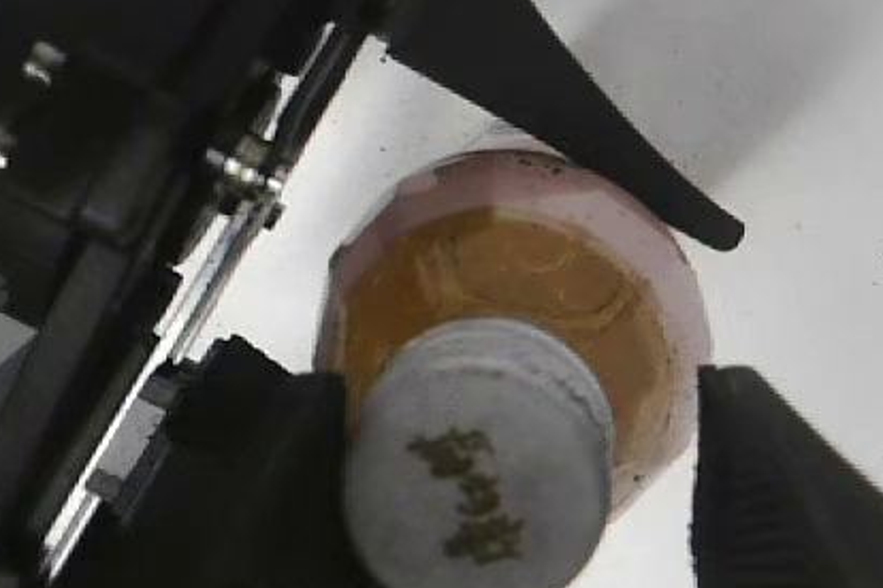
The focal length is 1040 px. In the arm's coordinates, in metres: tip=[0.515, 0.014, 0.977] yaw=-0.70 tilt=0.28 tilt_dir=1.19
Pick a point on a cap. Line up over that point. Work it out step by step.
Cap: pixel (476, 471)
Going straight down, the gripper lands at: (526, 450)
Gap right in the image ≈ -0.004 m
Gap up in the image ≈ 0.003 m
Image right, in the arm's axes = (cos(yaw), sin(yaw)) = (cos(-0.70), sin(-0.70)) = (0.765, -0.644)
Image up, in the arm's axes = (-sin(yaw), cos(yaw)) = (0.644, 0.765)
Move = gap right × image right + gap up × image up = -0.004 × (0.765, -0.644) + 0.003 × (0.644, 0.765) = (-0.001, 0.005) m
Target = tip + move = (0.515, 0.014) + (-0.001, 0.005) = (0.514, 0.019) m
Distance to move = √((-0.001)² + 0.005²) = 0.005 m
Lined up to begin with (within 0.02 m)? 0.005 < 0.02, so yes
